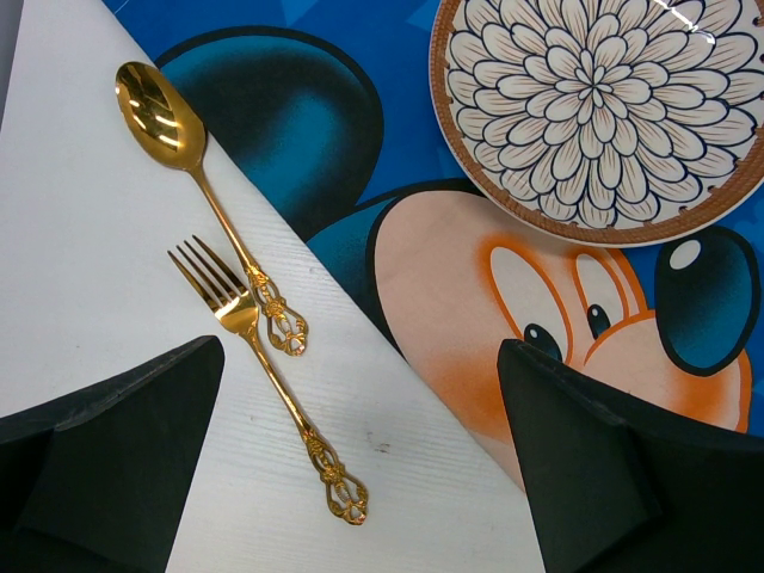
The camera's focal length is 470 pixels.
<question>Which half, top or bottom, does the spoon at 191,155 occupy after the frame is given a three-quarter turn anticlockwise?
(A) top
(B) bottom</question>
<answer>A</answer>
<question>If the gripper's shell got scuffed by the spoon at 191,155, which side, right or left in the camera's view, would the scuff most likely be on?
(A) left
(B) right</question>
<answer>A</answer>
